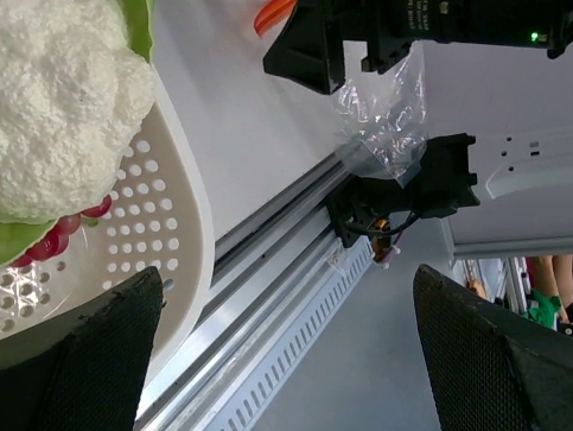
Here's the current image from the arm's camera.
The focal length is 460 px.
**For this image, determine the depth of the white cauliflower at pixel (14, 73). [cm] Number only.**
16.0

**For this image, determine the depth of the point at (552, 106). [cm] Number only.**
74.2

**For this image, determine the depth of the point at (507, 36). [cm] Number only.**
28.2

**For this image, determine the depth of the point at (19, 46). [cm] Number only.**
16.0

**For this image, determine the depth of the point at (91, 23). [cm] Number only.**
18.3

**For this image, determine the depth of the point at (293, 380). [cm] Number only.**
45.1

